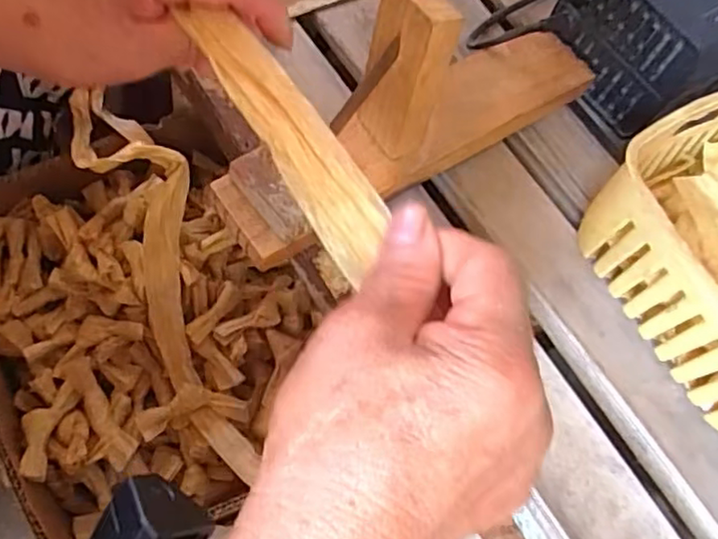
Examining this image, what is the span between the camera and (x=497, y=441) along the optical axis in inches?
6.78

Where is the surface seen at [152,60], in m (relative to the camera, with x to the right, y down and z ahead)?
(-0.086, -0.087, 0.264)

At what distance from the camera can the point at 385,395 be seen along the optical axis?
0.171 m

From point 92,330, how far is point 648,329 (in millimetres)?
371

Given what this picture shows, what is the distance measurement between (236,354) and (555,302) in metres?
0.222

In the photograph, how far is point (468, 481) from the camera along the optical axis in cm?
17.4

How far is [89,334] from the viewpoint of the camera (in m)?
0.458

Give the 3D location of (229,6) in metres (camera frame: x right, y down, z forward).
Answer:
(-0.055, -0.109, 0.268)

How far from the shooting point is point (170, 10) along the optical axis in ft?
0.849

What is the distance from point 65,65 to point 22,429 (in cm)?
28.1

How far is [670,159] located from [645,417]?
16.4 centimetres

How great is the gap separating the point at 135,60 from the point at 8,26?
4.8 centimetres

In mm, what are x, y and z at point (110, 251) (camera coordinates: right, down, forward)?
(-185, -13, 466)

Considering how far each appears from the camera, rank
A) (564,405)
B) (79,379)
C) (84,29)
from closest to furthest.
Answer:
(84,29) → (564,405) → (79,379)

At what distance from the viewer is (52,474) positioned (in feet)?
1.436

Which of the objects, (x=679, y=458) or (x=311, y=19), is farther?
(x=311, y=19)

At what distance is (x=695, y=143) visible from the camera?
432 mm

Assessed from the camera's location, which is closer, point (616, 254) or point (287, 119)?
point (287, 119)

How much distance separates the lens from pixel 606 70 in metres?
0.470

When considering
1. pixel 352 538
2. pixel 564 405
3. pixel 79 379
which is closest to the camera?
pixel 352 538

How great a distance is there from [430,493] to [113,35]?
207mm

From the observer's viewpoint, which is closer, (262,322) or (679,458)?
(679,458)

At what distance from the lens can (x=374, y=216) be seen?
238mm
